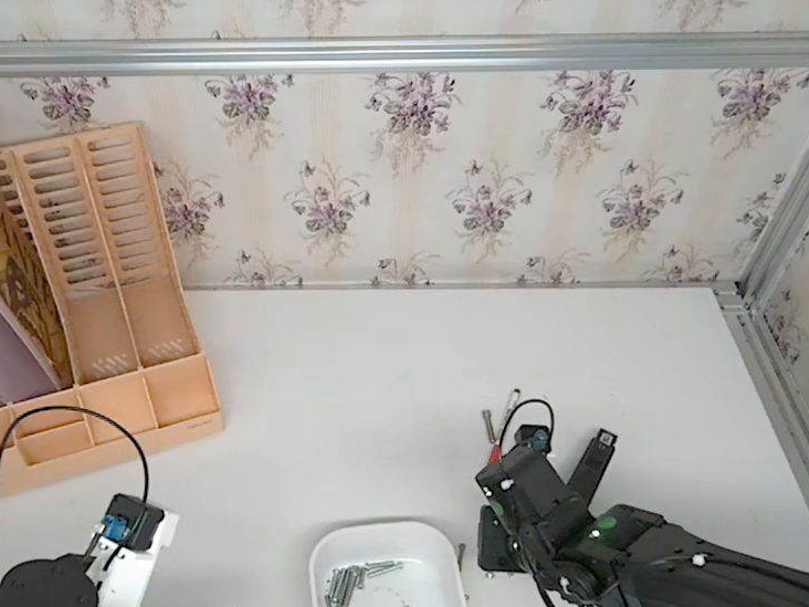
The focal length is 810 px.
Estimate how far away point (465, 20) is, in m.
0.975
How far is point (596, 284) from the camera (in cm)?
126.5
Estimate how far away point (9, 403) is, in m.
0.975
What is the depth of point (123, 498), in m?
0.558
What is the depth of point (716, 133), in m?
1.087
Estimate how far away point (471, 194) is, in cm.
116.0
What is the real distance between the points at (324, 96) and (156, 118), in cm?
22.4
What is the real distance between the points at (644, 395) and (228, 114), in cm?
67.9
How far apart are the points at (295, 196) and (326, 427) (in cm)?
33.9
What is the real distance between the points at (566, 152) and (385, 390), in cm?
41.2
